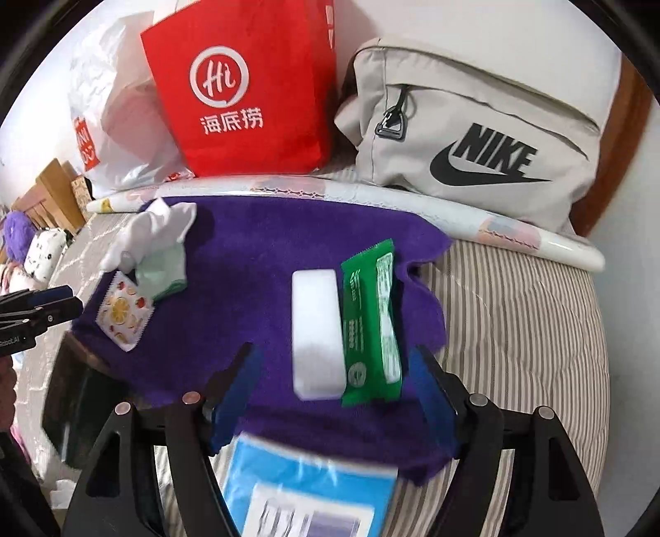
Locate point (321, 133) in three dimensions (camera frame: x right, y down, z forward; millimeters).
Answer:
(-11, -169, 287)

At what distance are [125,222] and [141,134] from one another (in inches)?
5.81

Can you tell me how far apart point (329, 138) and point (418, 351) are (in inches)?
11.72

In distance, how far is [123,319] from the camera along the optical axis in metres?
0.194

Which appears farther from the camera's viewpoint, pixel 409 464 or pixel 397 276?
pixel 397 276

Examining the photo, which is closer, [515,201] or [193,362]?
[193,362]

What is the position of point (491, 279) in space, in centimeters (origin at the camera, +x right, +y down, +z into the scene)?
(16.8, 0.9, 22.7)

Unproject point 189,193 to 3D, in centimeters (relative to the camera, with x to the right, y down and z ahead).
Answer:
(-17.5, -9.5, 27.3)

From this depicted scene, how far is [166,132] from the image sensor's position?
306mm

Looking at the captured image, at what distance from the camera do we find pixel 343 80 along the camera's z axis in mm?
280

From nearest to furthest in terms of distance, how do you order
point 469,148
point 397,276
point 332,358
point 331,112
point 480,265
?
1. point 332,358
2. point 397,276
3. point 469,148
4. point 480,265
5. point 331,112

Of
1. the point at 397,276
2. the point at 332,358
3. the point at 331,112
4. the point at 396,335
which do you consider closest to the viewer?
the point at 332,358

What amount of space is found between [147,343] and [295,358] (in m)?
0.168

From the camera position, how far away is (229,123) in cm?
27.3

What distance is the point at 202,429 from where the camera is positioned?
59 millimetres

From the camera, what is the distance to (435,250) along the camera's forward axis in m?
0.200

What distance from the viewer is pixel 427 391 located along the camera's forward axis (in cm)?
8.5

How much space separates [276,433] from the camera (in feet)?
0.410

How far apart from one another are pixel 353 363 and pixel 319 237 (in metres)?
0.125

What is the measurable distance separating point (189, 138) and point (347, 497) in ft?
1.414

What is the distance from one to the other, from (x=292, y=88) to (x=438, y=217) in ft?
0.693

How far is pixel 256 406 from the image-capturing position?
0.164 metres
